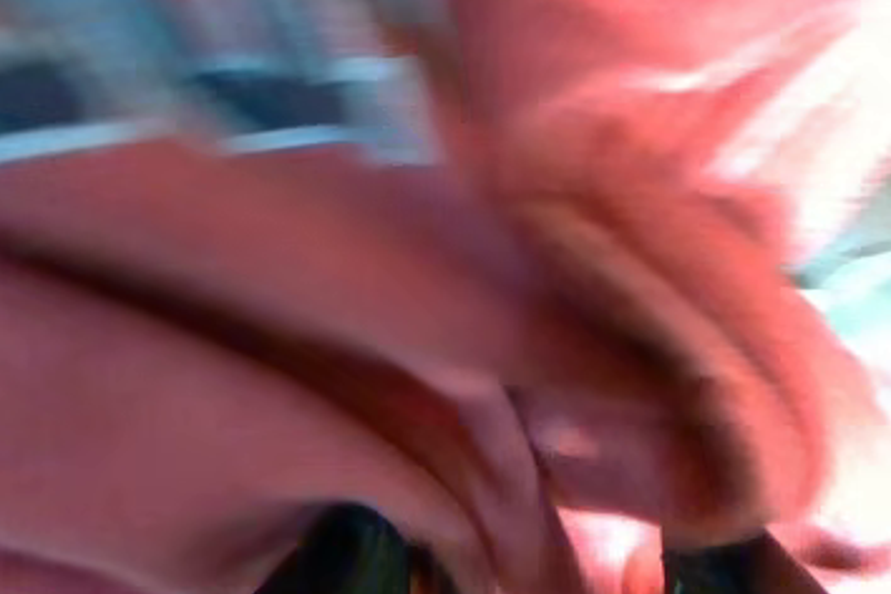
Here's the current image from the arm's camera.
Input: For the red cloth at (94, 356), what's the left/right correction for the gripper in millimeters? Roughly is fine. Format: JSON Positive means right.
Output: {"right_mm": -46}
Input: For the red cloth, give the up-or-down offset from the gripper's boresight in the wrist image. Measure in millimeters. Roughly is fine. Format: JSON Positive means down.
Output: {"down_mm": -24}
